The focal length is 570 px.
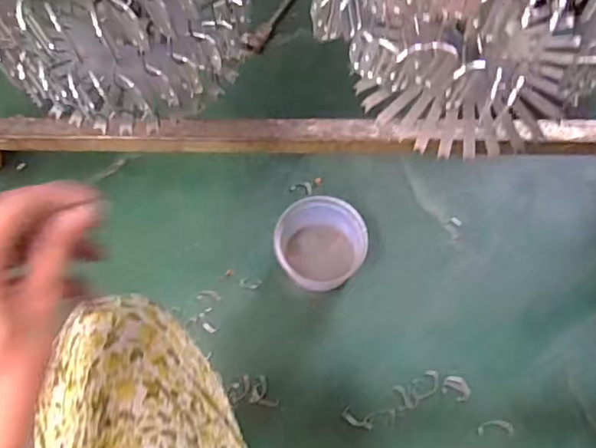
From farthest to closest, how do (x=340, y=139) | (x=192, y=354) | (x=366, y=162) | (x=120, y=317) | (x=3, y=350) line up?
(x=366, y=162) → (x=340, y=139) → (x=192, y=354) → (x=120, y=317) → (x=3, y=350)

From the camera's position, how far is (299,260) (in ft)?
2.523

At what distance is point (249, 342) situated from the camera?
0.737m

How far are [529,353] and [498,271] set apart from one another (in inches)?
4.39

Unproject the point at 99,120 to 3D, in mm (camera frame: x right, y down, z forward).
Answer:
(-171, -89, 490)

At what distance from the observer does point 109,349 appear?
0.393 metres

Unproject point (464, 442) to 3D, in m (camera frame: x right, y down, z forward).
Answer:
(0.201, 0.263, 0.688)

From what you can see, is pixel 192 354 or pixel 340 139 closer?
pixel 192 354

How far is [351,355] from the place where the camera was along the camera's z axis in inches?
28.69

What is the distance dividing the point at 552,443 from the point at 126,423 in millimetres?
535

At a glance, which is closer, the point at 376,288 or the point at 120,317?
the point at 120,317

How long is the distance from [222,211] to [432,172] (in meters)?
0.306

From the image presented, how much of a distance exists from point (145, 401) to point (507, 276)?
539 millimetres

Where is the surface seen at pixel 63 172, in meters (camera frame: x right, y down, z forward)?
(-0.357, -0.077, 0.868)

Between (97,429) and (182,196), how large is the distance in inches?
19.13

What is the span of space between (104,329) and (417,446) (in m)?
0.446

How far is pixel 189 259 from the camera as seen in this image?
0.798 meters

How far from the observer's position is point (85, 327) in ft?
1.322

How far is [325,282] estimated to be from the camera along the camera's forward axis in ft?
2.463

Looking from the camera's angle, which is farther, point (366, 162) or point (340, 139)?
point (366, 162)

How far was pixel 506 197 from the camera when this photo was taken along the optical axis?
80.3cm

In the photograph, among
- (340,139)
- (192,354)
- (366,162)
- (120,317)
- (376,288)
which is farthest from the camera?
(366,162)

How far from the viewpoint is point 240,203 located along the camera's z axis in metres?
0.819
